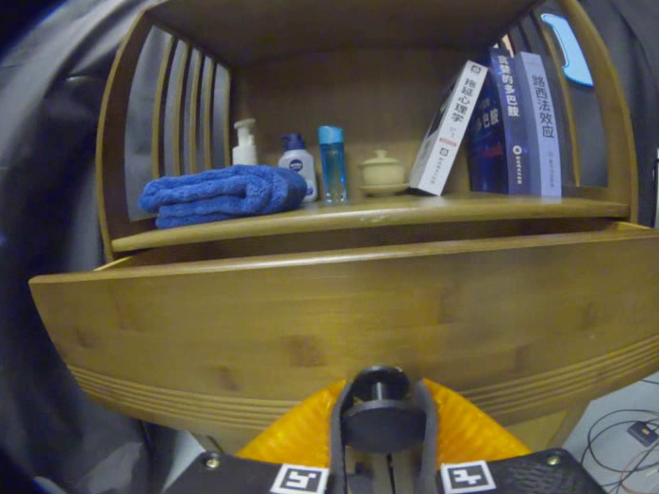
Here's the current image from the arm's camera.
1. Please tell me whether the leaning white book at pixel column 448, row 129 or the saucer at pixel column 384, row 190 is farther from the camera.
saucer
2. does the camera sit more than 40 centimeters from the white pump bottle at pixel column 244, row 143
Write 1 for yes and 0 for no.
1
3. Under 29 centimeters from the camera, the curved-front bamboo-wood drawer at pixel column 380, row 313? Write 1 for yes and 0 for no.
1
4. How far into the scene is the folded blue towel at pixel column 220, row 193, counting from the camera (centimeters)? Just the number.
30.1
